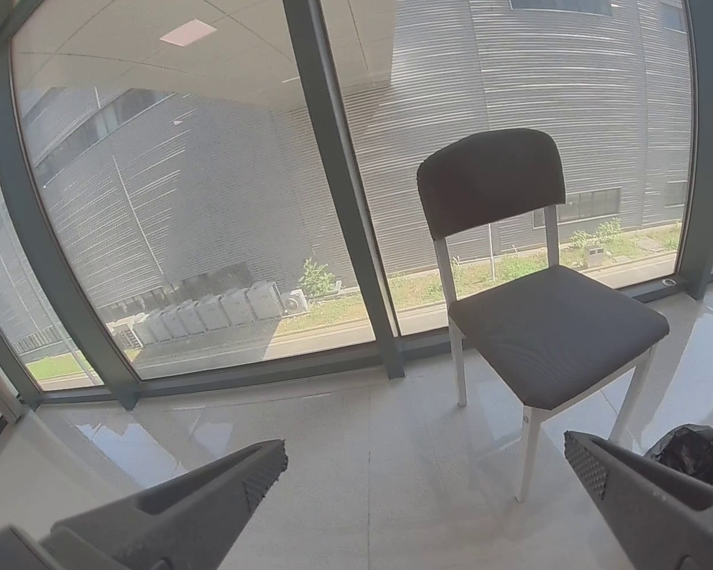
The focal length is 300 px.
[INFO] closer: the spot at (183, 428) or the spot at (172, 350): spot at (183, 428)
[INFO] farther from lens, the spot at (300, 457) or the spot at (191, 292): spot at (191, 292)
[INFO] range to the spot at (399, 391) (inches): 41
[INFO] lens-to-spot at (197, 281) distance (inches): 46
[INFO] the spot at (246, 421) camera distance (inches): 44
